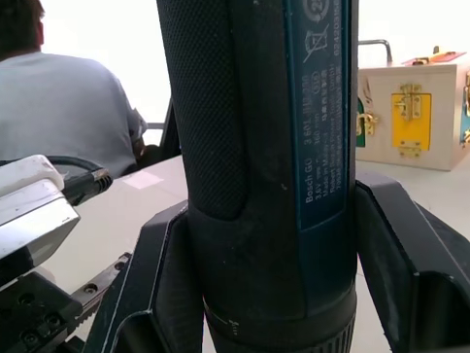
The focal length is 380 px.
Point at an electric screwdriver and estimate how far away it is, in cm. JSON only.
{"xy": [259, 35], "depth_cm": 5.9}
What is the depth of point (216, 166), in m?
0.07
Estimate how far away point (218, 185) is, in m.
0.07
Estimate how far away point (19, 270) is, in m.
0.13
